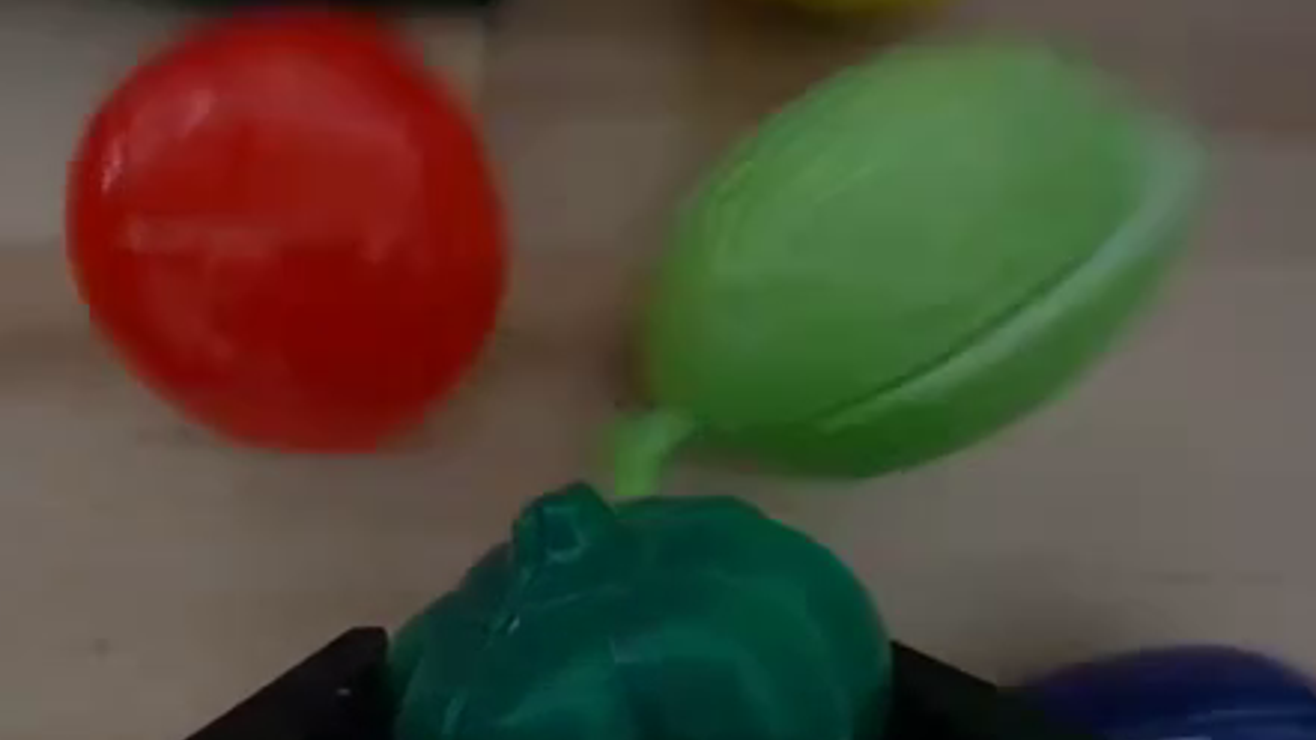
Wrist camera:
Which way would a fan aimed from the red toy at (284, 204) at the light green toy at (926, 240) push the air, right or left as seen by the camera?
right
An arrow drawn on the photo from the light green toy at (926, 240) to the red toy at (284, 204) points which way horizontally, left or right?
left
